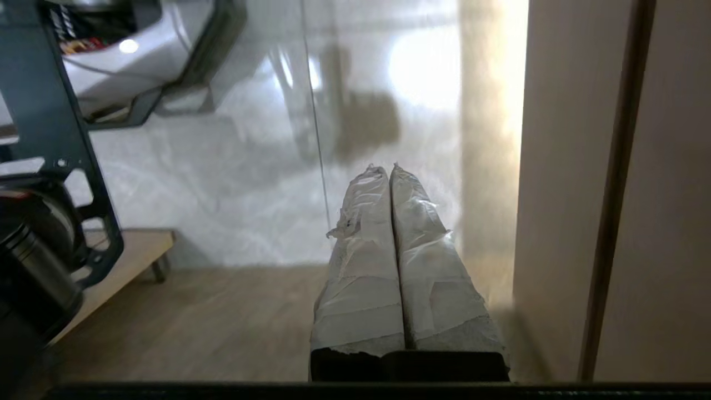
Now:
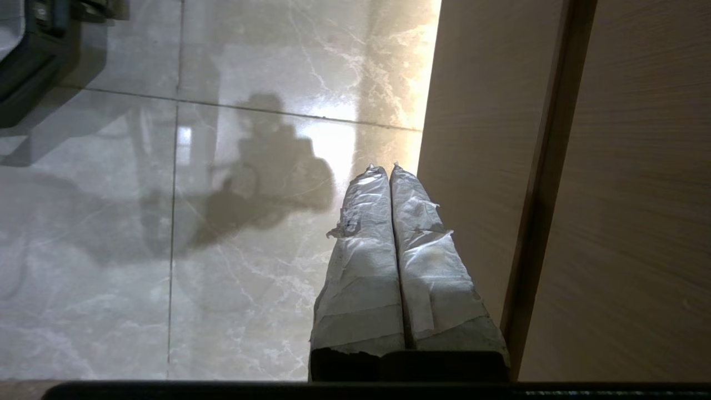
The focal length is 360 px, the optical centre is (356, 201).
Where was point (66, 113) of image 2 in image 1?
[229, 65]
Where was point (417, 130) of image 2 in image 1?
[521, 9]
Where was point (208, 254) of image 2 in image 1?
[348, 159]
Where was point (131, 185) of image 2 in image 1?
[283, 114]
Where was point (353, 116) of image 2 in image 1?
[455, 11]
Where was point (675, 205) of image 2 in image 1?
out of view
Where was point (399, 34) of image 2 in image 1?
out of view
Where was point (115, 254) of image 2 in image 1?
[282, 169]
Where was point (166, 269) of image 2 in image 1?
[319, 176]
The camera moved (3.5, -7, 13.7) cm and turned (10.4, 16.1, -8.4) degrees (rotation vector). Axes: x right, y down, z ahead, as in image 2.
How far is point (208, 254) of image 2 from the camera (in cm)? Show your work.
In image 1: (348, 159)
Lens distortion: small
Corrected for the turn = (348, 159) rotated by (-10.4, -16.1, 8.4) degrees = (245, 216)
Disparity in y = 216 − 254 = -38 px
Pixels from centre = 216 − 201 = 15 px
Depth = (focal length × move down − pixels from centre × move ahead) ÷ disparity = (360 × (-7) − 15 × 13.7) ÷ (-38) = (-2520 − 205.5) ÷ (-38) = -2725.5 ÷ (-38) = 71.7 cm
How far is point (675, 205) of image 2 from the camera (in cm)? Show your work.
In image 1: out of view, so can't triangulate
Depth ≈ 16.5 cm
